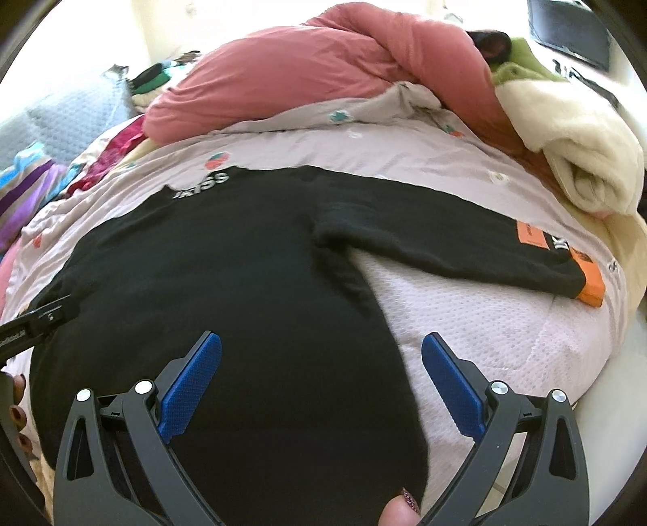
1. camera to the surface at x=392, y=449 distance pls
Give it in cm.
10.8
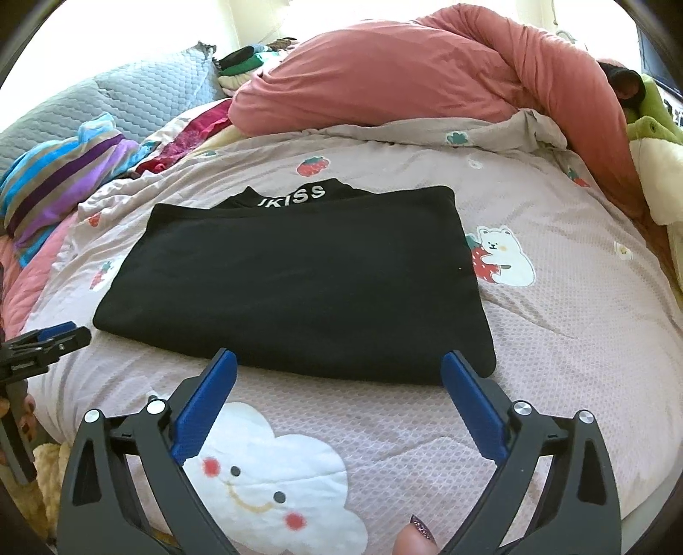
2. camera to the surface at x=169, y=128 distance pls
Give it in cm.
74.9
